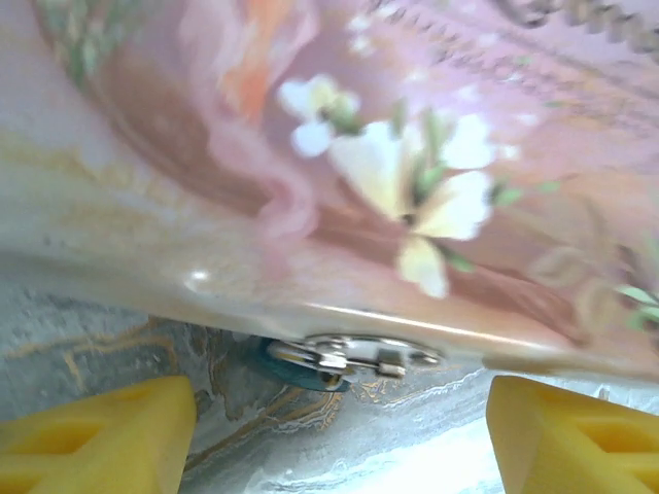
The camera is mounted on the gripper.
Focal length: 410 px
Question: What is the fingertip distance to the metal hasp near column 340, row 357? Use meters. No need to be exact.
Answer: 0.03 meters

